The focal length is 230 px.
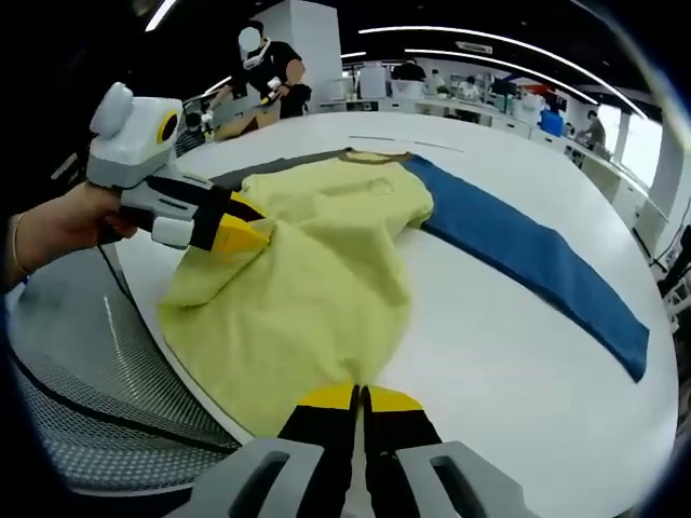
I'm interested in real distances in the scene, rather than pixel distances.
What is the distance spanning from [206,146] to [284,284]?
57.75 inches

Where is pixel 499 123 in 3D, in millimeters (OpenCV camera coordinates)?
(1366, -1457, 1470)

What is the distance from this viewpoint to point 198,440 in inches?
3.47

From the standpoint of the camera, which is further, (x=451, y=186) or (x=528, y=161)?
(x=528, y=161)

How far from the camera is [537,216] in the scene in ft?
0.743

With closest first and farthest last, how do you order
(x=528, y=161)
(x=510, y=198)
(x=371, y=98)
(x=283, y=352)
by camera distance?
(x=283, y=352) < (x=510, y=198) < (x=528, y=161) < (x=371, y=98)

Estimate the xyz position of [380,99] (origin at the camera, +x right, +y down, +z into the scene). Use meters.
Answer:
(0.279, -1.918, 1.910)

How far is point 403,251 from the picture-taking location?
0.634ft

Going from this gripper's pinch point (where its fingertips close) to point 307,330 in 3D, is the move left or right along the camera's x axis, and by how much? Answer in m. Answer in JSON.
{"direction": "left", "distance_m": 0.042}

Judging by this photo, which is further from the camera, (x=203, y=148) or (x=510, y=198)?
(x=203, y=148)

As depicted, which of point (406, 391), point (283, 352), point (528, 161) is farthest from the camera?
point (528, 161)

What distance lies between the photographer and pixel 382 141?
45.8 cm

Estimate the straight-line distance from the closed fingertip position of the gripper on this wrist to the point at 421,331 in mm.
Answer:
39

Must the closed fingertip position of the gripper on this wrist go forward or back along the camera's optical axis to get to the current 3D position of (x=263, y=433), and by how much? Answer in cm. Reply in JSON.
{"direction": "back", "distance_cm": 2.7}

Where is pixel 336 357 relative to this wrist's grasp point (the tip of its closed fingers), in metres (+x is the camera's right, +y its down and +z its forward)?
(-0.022, -0.008, 0.001)

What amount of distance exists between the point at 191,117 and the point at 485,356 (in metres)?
3.338

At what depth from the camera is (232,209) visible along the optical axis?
0.613 feet

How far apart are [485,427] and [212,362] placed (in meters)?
0.178

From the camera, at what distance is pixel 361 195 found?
25.6 cm

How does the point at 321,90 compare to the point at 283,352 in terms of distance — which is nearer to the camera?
the point at 283,352

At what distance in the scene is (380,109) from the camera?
198.3cm

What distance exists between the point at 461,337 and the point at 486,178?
0.302m

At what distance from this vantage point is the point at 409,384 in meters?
0.115

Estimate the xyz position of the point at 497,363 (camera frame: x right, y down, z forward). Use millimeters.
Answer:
(88, 53, 114)

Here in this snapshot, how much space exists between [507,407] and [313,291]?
14.9 cm

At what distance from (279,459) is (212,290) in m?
0.160

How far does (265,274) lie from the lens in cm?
17.8
